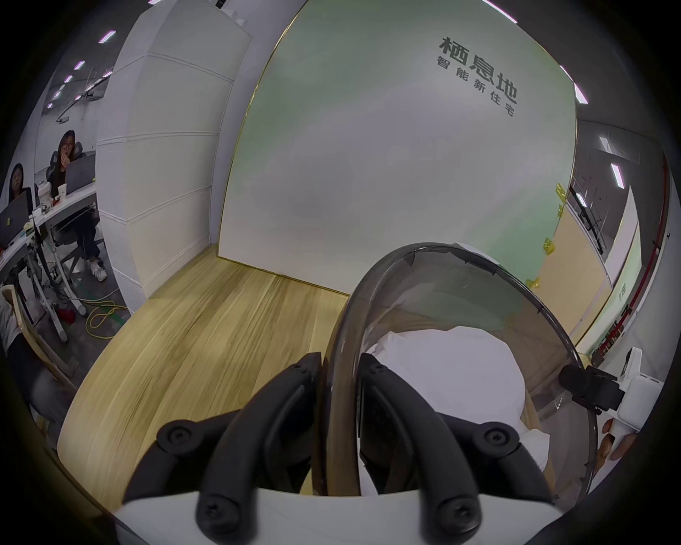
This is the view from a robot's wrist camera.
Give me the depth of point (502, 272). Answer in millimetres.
about 221 millimetres
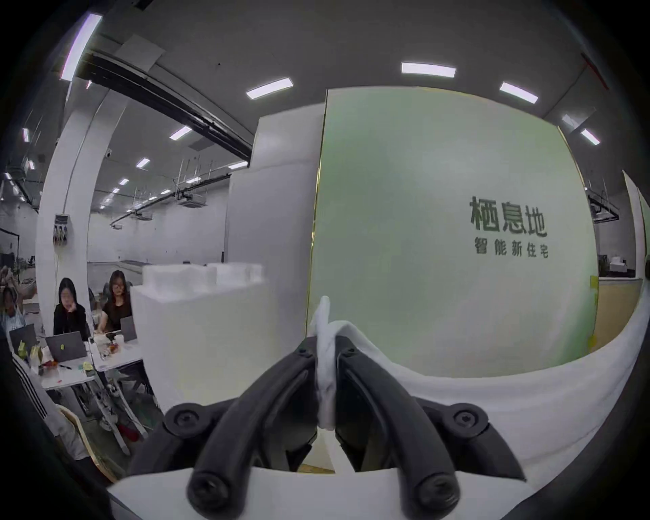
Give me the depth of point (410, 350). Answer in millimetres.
about 392 millimetres
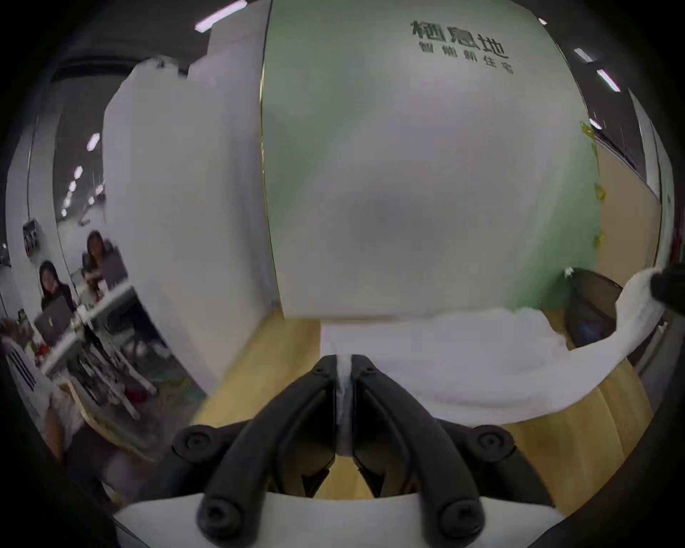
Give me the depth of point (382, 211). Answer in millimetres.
about 435 millimetres
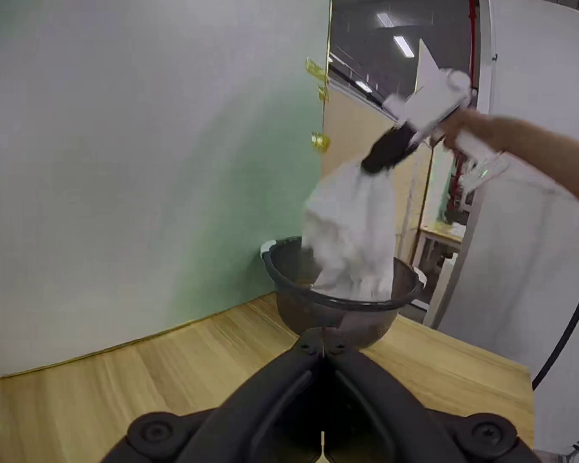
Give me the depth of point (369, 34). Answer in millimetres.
about 4621 millimetres
